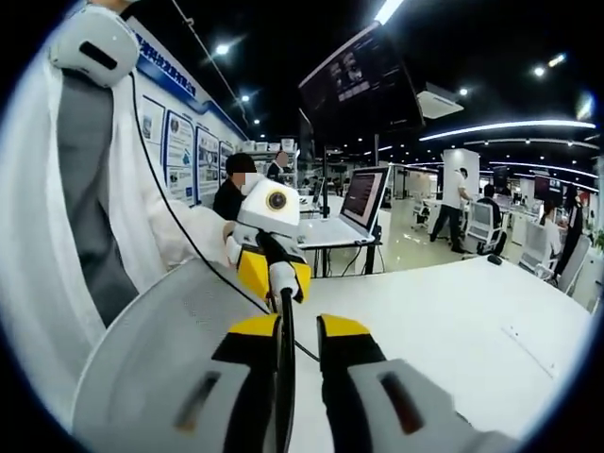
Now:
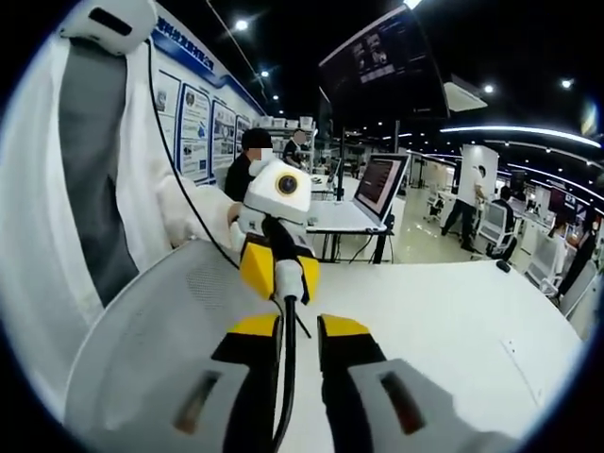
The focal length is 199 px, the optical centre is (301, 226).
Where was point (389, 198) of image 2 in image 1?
[374, 209]
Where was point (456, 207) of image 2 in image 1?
[442, 212]
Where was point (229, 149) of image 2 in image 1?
[214, 175]
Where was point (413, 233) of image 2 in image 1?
[402, 244]
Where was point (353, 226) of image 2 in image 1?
[341, 239]
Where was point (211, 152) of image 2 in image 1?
[197, 179]
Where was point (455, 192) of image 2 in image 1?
[440, 197]
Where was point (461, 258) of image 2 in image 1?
[453, 259]
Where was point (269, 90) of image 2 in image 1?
[250, 114]
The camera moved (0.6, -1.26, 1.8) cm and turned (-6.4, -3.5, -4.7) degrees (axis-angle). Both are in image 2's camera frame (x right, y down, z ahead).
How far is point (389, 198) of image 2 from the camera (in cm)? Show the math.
Match in image 1: (374, 209)
Lens distortion: too large to triangulate
Estimated depth ≈ 57.1 cm
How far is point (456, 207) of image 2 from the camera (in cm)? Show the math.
Match in image 1: (442, 212)
Lens distortion: too large to triangulate
Estimated depth ≈ 269.3 cm
